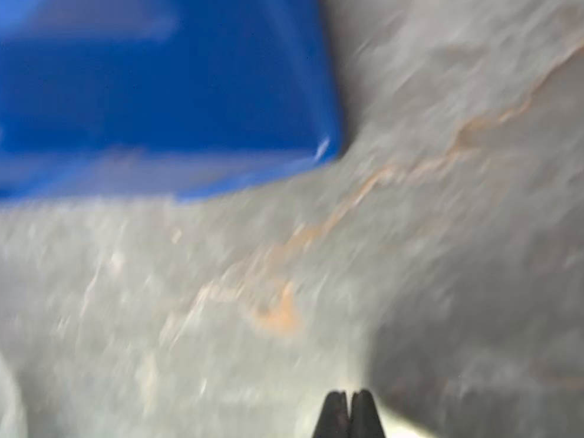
The scene depth at the blue tape dispenser near (142, 62) is 6.2 centimetres.
Depth-wise, the spot at (106, 218) exceeds the spot at (350, 90) by 7.1 centimetres.
The distance from the camera to the spot at (126, 412) is 17.3 centimetres.
The spot at (351, 188) lies at a distance from the blue tape dispenser near (142, 62) of about 5.1 centimetres.
When the spot at (260, 400) and the spot at (429, 125) are compared by distance to the camera, the closer is the spot at (429, 125).
Checking the spot at (351, 188) against the spot at (121, 242), the farther from the camera turns out to be the spot at (121, 242).
